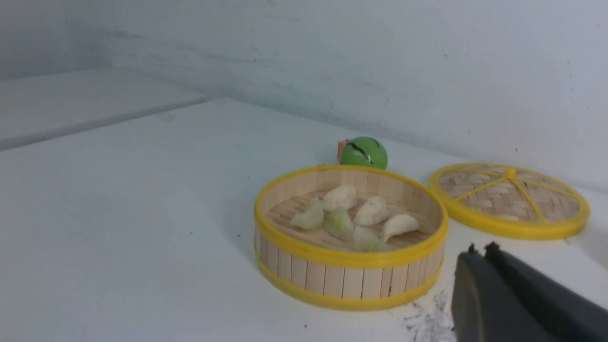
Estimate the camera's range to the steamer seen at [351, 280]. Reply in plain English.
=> Its depth is about 0.415m.
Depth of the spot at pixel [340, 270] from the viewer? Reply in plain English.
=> I'd say 0.412m.
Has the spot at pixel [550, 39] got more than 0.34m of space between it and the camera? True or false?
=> True.
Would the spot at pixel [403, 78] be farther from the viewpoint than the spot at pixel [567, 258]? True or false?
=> True.
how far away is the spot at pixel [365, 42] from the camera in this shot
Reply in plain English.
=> Somewhere near 0.883m.
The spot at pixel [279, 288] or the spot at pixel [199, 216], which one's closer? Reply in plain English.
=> The spot at pixel [279, 288].
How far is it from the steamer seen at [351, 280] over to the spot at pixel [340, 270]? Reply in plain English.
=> About 0.015m, straight-line.
